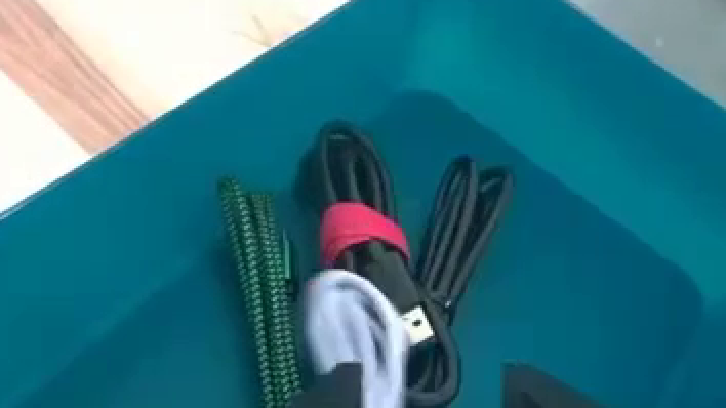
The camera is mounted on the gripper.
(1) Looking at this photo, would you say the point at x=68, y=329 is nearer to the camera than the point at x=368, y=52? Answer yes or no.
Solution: yes
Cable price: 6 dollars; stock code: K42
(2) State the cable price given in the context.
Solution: 6 dollars
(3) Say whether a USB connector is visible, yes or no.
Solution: Yes, one is visible.
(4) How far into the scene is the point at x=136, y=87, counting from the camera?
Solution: That's 274 millimeters.
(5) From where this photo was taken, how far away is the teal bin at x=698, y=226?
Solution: Looks like 275 millimeters.
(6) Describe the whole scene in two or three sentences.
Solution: Several bundled cables lie in a teal bin, including a green braided one, a white one and black ones, one of them held by a pinkish-red strap. Dark gripper tips show at the bottom edge of the view. A light wood-grain surface is visible outside the bin at the upper left.
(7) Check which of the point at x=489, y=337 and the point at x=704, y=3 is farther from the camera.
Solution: The point at x=704, y=3 is farther.
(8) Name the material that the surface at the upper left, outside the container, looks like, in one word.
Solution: Wood
